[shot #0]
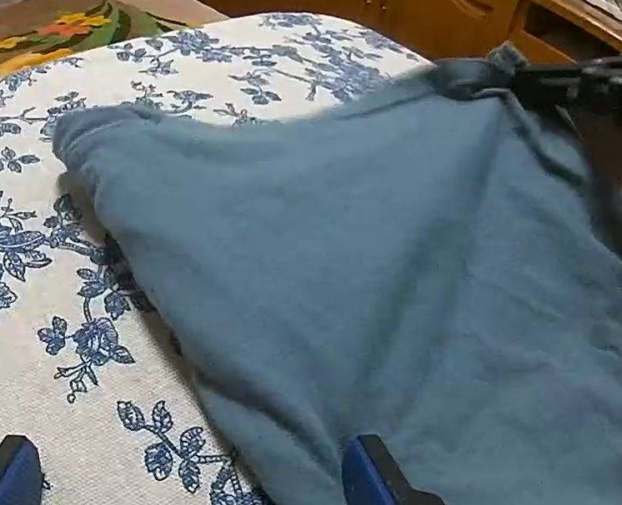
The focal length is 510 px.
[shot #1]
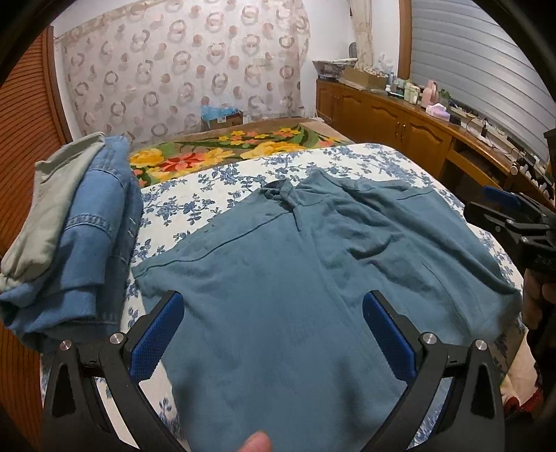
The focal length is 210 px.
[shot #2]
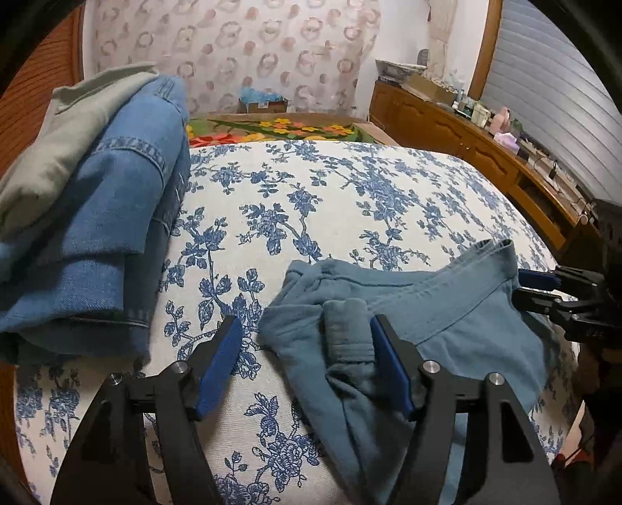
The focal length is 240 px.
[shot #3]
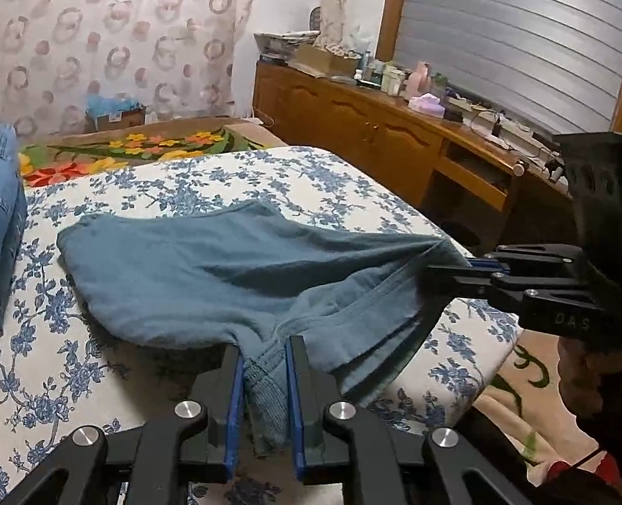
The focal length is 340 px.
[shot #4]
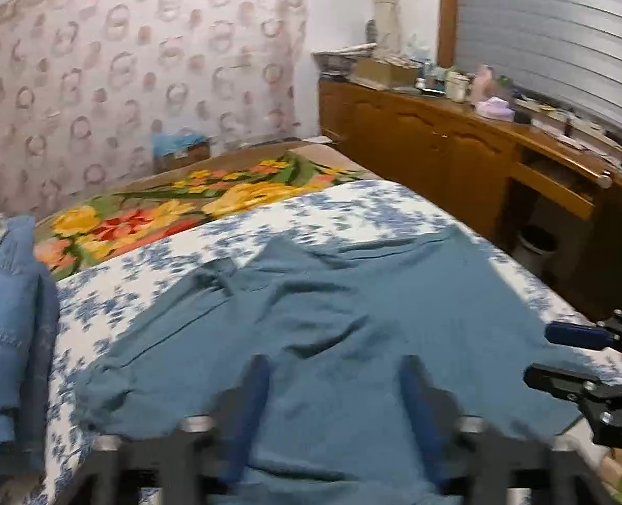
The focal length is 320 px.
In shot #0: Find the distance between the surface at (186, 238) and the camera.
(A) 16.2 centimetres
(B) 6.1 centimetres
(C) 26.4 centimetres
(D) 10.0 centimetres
(A) 16.2 centimetres
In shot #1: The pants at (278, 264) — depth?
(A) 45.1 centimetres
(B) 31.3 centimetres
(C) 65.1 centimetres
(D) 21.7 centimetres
(D) 21.7 centimetres
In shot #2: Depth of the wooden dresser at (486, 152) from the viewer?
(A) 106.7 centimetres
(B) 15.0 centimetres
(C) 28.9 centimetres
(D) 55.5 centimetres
(A) 106.7 centimetres
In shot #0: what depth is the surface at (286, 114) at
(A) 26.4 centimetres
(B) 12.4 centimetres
(A) 26.4 centimetres
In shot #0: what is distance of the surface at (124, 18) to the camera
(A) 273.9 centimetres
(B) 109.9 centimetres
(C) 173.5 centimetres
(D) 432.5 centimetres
(B) 109.9 centimetres
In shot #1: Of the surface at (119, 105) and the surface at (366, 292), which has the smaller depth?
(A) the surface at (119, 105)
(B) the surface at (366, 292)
(B) the surface at (366, 292)
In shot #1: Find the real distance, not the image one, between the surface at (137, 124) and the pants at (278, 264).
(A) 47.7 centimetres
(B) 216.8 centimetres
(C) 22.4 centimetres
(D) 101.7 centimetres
(B) 216.8 centimetres
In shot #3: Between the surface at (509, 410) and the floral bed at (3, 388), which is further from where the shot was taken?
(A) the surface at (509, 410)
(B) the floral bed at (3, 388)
(A) the surface at (509, 410)
